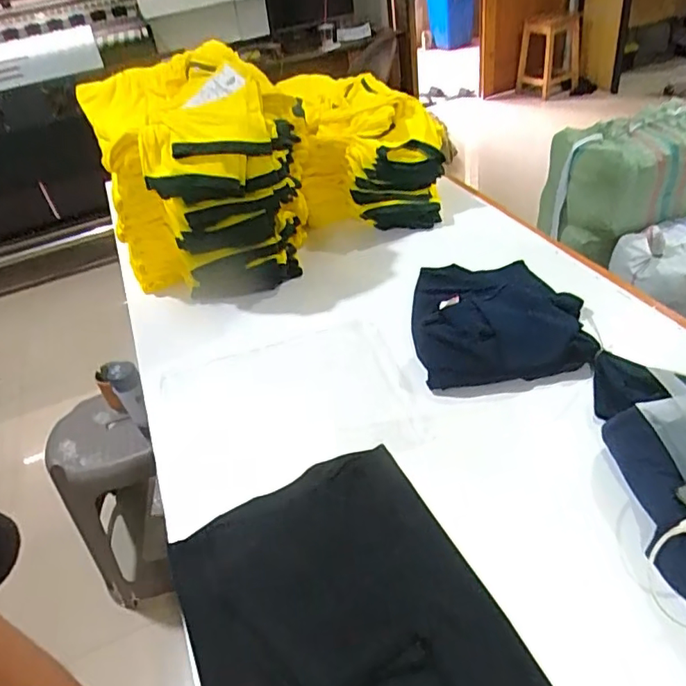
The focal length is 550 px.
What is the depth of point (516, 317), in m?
0.85
